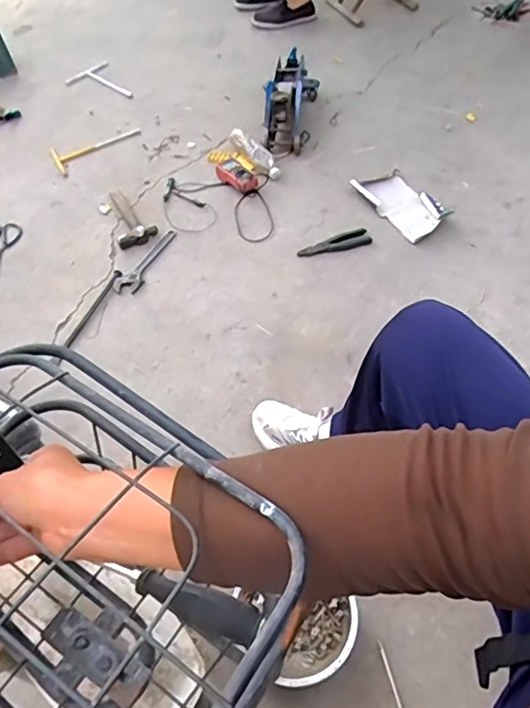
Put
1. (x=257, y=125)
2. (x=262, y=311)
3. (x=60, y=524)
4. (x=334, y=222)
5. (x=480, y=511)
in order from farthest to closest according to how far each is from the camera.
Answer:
(x=257, y=125) → (x=334, y=222) → (x=262, y=311) → (x=60, y=524) → (x=480, y=511)

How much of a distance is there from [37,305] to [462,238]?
102.6cm

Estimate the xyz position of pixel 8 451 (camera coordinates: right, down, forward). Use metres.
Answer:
(-0.210, 0.080, 0.437)

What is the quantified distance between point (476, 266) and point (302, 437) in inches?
24.29

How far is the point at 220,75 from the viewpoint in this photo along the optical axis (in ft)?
5.480

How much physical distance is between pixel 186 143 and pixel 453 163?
748 millimetres

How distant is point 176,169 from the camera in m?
1.499

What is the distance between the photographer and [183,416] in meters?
1.067

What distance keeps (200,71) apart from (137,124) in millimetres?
299

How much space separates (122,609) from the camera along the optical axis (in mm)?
437

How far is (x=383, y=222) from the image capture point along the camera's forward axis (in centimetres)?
131.3

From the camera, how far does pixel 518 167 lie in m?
1.416

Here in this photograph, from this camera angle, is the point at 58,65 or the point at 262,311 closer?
the point at 262,311

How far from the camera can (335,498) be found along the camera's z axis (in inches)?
11.12

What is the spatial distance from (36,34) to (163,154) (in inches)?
33.70

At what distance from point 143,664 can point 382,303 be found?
929 millimetres

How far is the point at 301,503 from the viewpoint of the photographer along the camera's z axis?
28.9 cm

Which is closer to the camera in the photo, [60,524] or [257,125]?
[60,524]

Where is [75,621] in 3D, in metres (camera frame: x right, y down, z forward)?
(-0.152, 0.215, 0.429)

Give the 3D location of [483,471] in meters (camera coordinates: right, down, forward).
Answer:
(0.103, 0.056, 0.252)

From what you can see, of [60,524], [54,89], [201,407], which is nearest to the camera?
[60,524]

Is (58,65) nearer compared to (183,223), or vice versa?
(183,223)

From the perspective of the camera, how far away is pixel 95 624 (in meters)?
0.426
